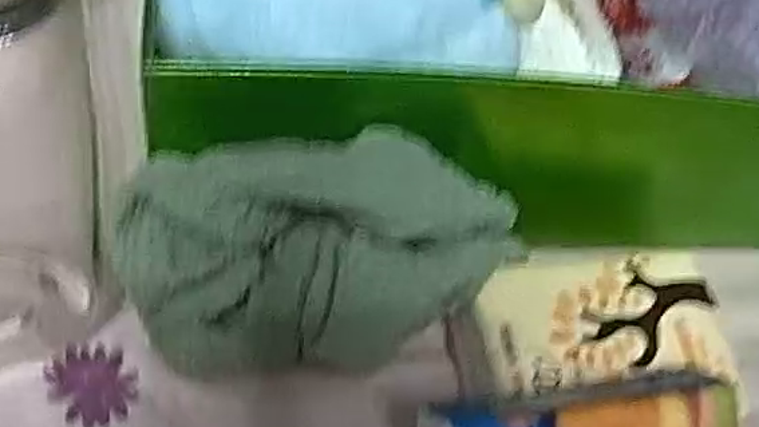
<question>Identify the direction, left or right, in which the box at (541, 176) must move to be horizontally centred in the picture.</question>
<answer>left</answer>
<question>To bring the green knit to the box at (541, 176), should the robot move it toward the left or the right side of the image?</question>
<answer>right</answer>
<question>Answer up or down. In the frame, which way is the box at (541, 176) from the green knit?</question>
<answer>up</answer>
